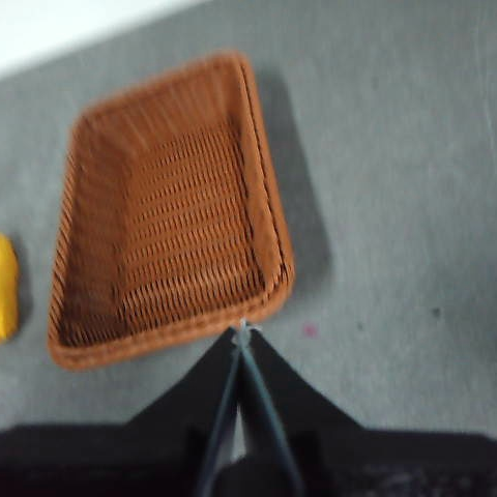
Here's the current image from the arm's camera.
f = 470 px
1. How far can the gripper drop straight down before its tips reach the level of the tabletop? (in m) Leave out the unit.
0.207
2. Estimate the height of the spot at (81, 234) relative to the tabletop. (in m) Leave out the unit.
0.045
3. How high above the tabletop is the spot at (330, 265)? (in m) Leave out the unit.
0.000
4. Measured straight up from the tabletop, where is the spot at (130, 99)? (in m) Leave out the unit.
0.066
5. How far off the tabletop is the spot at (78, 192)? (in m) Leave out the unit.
0.050
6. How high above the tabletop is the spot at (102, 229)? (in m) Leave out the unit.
0.027
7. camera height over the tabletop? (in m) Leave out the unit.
0.328
